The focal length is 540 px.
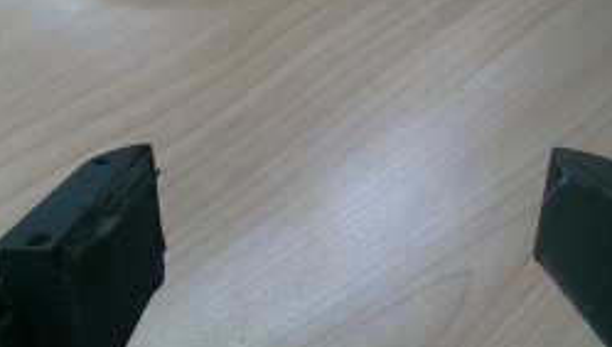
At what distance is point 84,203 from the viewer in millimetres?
84

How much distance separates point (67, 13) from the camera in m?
0.227

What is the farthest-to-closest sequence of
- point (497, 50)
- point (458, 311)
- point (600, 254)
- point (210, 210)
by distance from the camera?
point (497, 50), point (210, 210), point (458, 311), point (600, 254)

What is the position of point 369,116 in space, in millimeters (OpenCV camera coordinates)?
(23, -20, 194)

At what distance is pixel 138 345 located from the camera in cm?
15.5

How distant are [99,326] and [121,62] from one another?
0.495ft

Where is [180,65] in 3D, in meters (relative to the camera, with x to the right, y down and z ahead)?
(-0.049, -0.042, 0.210)

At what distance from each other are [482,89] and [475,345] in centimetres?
9.5

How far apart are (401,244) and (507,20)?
0.360 ft

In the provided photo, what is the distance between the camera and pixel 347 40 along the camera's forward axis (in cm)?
21.3

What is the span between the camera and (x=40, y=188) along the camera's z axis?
0.603ft

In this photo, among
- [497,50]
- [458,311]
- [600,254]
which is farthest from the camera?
[497,50]

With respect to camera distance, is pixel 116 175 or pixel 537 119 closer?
pixel 116 175

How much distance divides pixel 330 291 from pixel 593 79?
12.9 centimetres

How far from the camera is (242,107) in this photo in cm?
19.8

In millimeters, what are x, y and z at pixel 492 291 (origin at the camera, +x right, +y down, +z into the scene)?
(57, 36, 159)

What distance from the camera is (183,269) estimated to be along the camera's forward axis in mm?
167

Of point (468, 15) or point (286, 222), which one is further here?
point (468, 15)

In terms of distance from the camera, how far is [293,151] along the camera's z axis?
0.188m

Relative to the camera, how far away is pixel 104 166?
0.098m

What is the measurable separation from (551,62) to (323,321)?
13.3 centimetres

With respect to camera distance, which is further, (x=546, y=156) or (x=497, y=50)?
(x=497, y=50)

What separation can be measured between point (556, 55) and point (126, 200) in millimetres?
178
